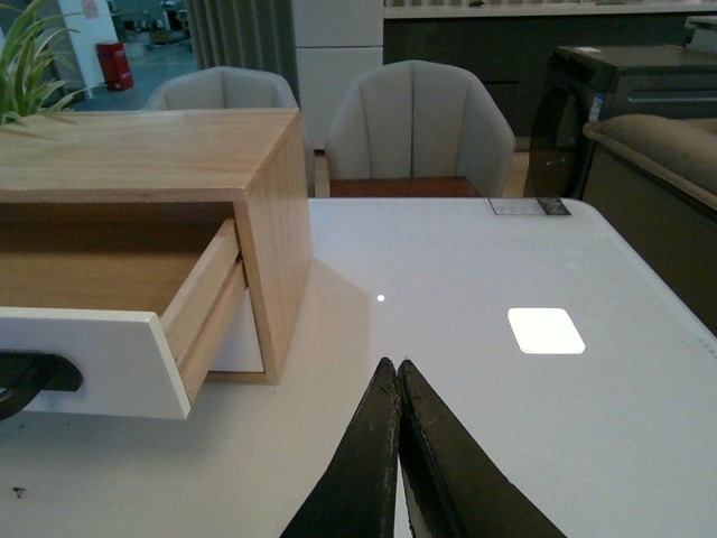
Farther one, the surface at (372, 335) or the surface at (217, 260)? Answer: The surface at (372, 335).
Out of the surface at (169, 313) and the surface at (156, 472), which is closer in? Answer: The surface at (169, 313).
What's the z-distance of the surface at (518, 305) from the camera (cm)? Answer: 59.0 cm.
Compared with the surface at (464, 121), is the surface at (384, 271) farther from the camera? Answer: No.
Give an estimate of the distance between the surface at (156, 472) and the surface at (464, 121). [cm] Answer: 109.1 cm.
